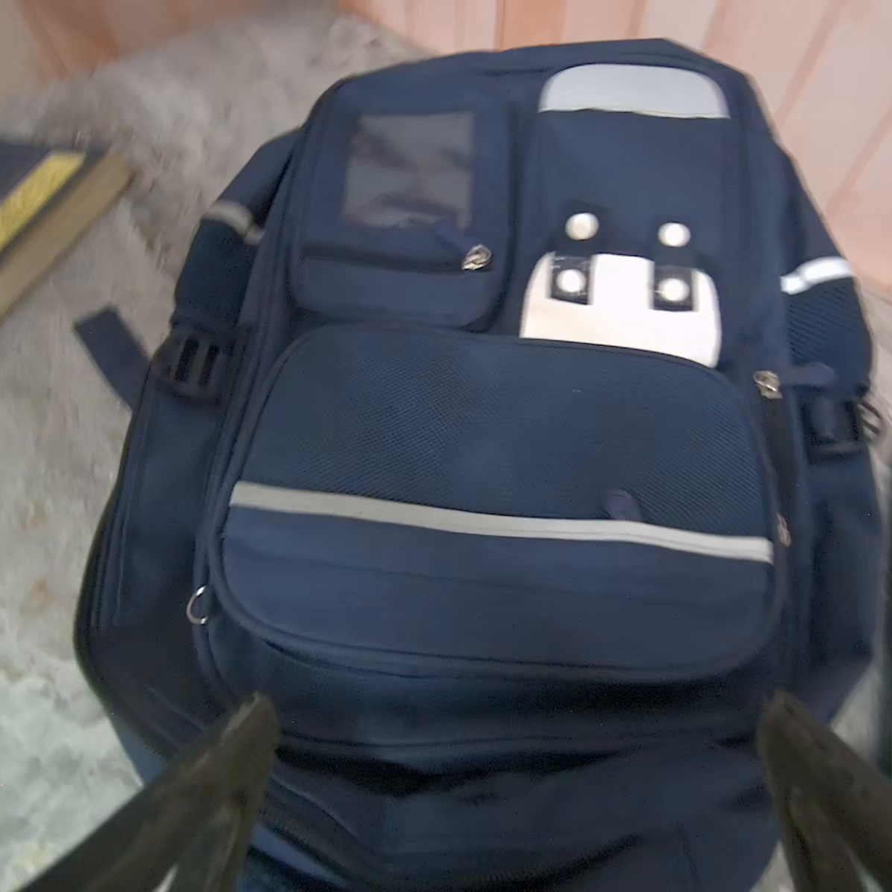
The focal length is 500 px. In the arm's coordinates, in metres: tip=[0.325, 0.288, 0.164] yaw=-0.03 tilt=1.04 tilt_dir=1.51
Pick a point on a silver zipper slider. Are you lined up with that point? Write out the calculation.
Silver zipper slider: pixel (768, 382)
Where the gripper would land if lowered vertically: (493, 745)
Gap right in the picture ≈ 0.143 m
Gap up in the picture ≈ 0.157 m
Picture right, in the arm's axes = (cos(yaw), sin(yaw)) = (cos(-0.03), sin(-0.03)) = (1.000, -0.030)
Picture up, in the arm's axes = (-sin(yaw), cos(yaw)) = (0.030, 1.000)
Move = gap right * picture right + gap up * picture up = 0.143 * (1.000, -0.030) + 0.157 * (0.030, 1.000) = (0.148, 0.153) m
Target = tip + move = (0.325, 0.288) + (0.148, 0.153) = (0.473, 0.441) m
Distance to move = sqrt(0.148^2 + 0.153^2) = 0.213 m
Lined up (within 0.02 m)? 0.213 >= 0.02, so no
